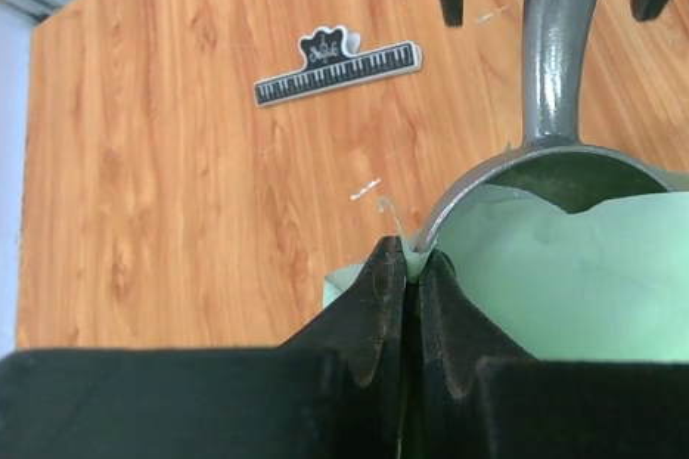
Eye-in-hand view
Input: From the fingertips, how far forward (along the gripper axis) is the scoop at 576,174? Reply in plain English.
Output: Approx. 1.3 cm.
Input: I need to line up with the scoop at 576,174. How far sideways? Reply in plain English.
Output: Roughly 4.0 cm right for the scoop at 576,174.
